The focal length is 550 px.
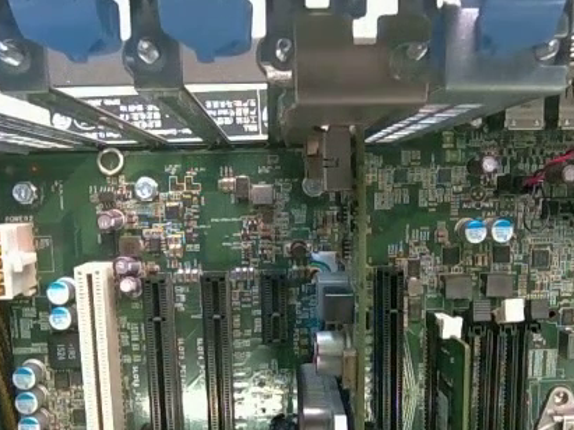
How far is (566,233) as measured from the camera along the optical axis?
199 mm

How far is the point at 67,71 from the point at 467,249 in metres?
0.15

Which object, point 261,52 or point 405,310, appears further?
point 405,310

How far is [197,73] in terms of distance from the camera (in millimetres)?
88

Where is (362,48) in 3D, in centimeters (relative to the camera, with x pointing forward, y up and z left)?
(8.5, 2.5, -1.1)

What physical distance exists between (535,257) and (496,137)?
0.151 ft

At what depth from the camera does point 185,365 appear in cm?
19.7

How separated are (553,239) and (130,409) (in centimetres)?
16.7

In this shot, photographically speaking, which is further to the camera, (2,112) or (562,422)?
(562,422)

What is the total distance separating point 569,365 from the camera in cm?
20.1

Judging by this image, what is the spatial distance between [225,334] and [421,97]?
0.13 m

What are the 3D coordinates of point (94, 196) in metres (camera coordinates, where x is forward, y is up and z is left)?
(0.194, 0.006, 0.067)

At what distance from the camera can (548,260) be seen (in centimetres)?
19.9

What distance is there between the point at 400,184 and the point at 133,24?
0.13 meters

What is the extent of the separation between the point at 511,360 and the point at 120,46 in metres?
0.18

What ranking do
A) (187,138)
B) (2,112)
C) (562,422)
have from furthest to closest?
(562,422), (187,138), (2,112)

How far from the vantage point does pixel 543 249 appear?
0.20 metres

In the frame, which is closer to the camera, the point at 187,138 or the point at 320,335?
the point at 320,335

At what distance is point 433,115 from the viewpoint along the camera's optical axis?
115mm

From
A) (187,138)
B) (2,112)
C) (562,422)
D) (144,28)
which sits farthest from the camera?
(562,422)

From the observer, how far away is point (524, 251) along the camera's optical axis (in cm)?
19.9

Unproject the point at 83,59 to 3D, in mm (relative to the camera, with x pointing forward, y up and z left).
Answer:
(81, 22, 29)

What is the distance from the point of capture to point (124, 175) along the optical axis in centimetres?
19.4
